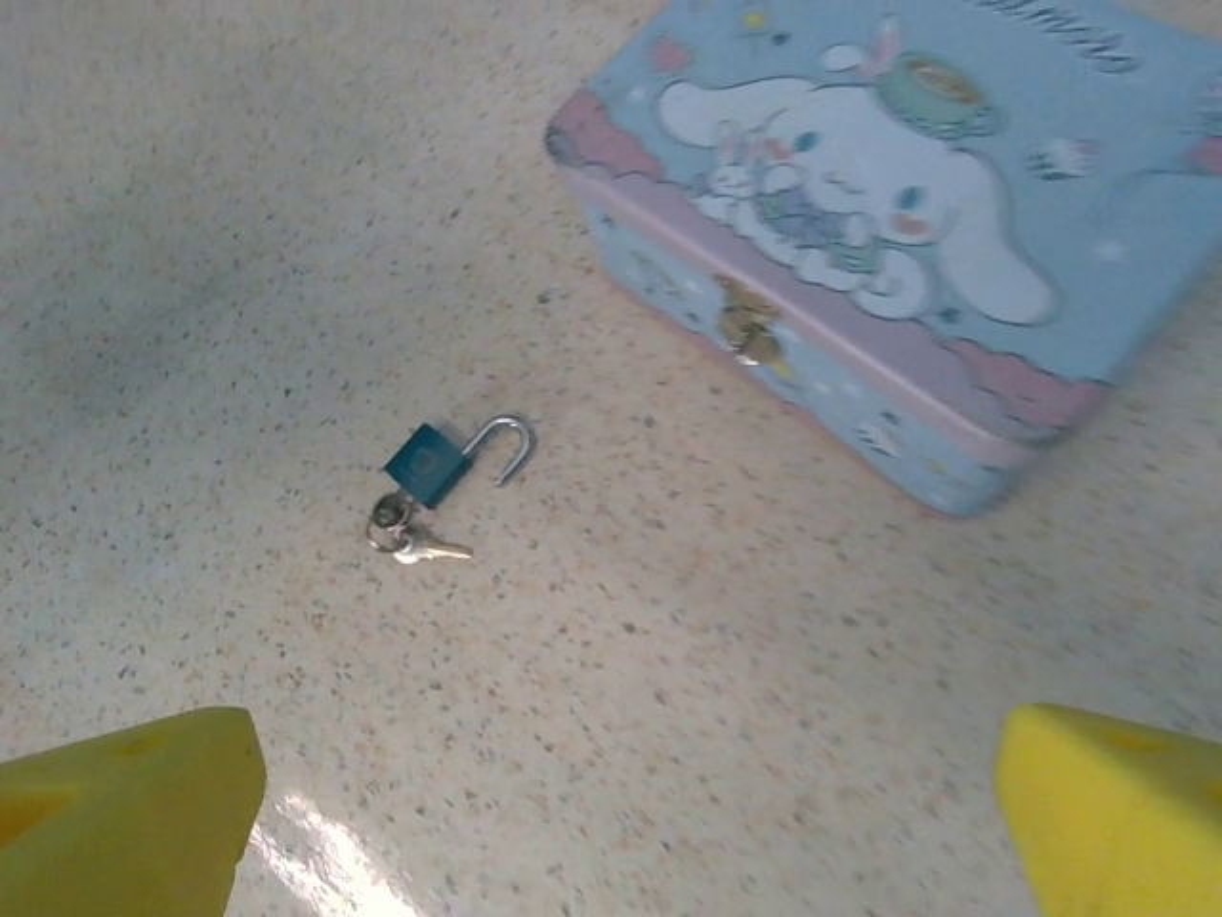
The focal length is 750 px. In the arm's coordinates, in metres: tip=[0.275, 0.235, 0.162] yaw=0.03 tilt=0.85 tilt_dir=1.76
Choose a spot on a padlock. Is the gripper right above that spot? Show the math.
Padlock: pixel (430, 463)
Going straight down, the gripper lands at: (714, 755)
Error right in the image ≈ -0.099 m
Error up in the image ≈ 0.102 m
Image right, in the arm's axes = (cos(yaw), sin(yaw)) = (cos(0.03), sin(0.03)) = (1.000, 0.030)
Image up, in the arm's axes = (-sin(yaw), cos(yaw)) = (-0.030, 1.000)
Move = error right * image right + error up * image up = -0.099 * (1.000, 0.030) + 0.102 * (-0.030, 1.000) = (-0.102, 0.099) m
New position = tip + move = (0.275, 0.235) + (-0.102, 0.099) = (0.173, 0.334) m
Distance to move = sqrt((-0.102)^2 + 0.099^2) = 0.142 m
Lined up (within 0.02 m)? 0.142 >= 0.02, so no
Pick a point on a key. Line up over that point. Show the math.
Key: pixel (422, 545)
Going straight down, the gripper lands at: (714, 755)
Error right in the image ≈ -0.103 m
Error up in the image ≈ 0.073 m
Image right, in the arm's axes = (cos(yaw), sin(yaw)) = (cos(0.03), sin(0.03)) = (1.000, 0.030)
Image up, in the arm's axes = (-sin(yaw), cos(yaw)) = (-0.030, 1.000)
Move = error right * image right + error up * image up = -0.103 * (1.000, 0.030) + 0.073 * (-0.030, 1.000) = (-0.105, 0.070) m
New position = tip + move = (0.275, 0.235) + (-0.105, 0.070) = (0.170, 0.305) m
Distance to move = sqrt((-0.105)^2 + 0.070^2) = 0.126 m
Lined up to begin with (within 0.02 m)? 0.126 >= 0.02, so no
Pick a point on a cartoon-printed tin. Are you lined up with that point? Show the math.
Cartoon-printed tin: pixel (936, 211)
Going straight down, the gripper lands at: (714, 755)
Error right in the image ≈ 0.072 m
Error up in the image ≈ 0.131 m
Image right, in the arm's axes = (cos(yaw), sin(yaw)) = (cos(0.03), sin(0.03)) = (1.000, 0.030)
Image up, in the arm's axes = (-sin(yaw), cos(yaw)) = (-0.030, 1.000)
Move = error right * image right + error up * image up = 0.072 * (1.000, 0.030) + 0.131 * (-0.030, 1.000) = (0.068, 0.133) m
New position = tip + move = (0.275, 0.235) + (0.068, 0.133) = (0.343, 0.368) m
Distance to move = sqrt(0.068^2 + 0.133^2) = 0.149 m
Lined up (within 0.02 m)? 0.149 >= 0.02, so no
